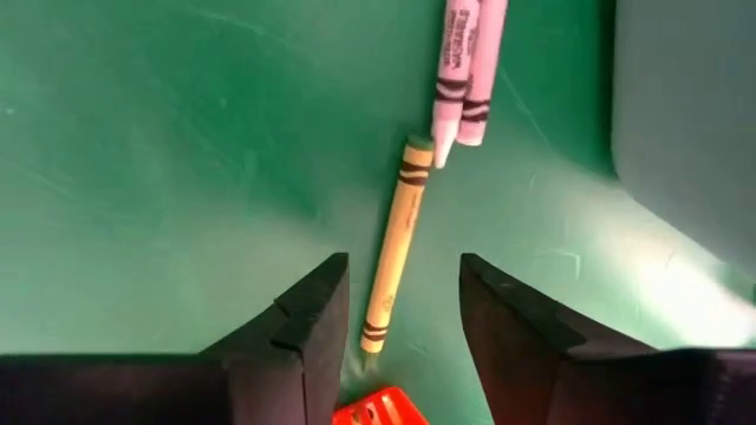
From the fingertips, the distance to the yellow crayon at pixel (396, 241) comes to 1.9 centimetres.
